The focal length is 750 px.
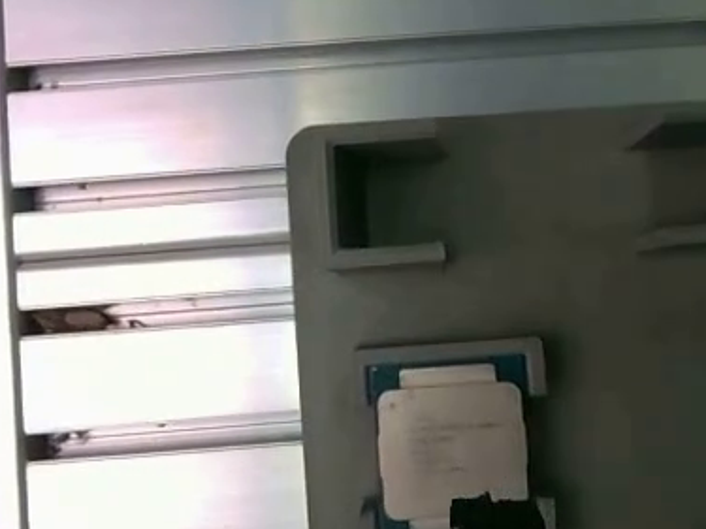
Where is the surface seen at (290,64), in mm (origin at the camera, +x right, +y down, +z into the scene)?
(-20, -66, 248)

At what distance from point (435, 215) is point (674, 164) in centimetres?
7.8

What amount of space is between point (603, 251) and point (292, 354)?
10.4 cm

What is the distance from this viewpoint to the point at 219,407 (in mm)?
246

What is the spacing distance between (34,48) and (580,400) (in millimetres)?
210

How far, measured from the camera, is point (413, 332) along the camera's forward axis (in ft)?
0.764

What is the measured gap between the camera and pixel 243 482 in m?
0.244

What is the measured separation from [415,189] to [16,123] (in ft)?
0.432

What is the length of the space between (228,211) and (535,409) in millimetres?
117

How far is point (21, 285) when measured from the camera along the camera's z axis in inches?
10.02

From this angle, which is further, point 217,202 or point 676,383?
point 217,202

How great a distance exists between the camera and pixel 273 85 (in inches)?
9.68

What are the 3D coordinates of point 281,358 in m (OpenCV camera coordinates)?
(-0.022, 0.030, 0.244)

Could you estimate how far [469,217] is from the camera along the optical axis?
0.233 metres

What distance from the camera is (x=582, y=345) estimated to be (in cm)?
22.8

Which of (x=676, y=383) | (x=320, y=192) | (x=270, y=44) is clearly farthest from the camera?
(x=270, y=44)

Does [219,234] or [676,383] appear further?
[219,234]

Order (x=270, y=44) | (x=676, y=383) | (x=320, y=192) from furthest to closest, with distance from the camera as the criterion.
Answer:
(x=270, y=44) → (x=676, y=383) → (x=320, y=192)

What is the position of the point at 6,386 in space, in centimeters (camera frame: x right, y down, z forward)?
(-10.9, 3.9, 25.3)

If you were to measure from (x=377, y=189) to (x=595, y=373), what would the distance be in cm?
9.0

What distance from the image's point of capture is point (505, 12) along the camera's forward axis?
0.239m

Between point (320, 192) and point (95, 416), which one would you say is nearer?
point (320, 192)

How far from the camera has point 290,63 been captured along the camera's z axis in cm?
24.8
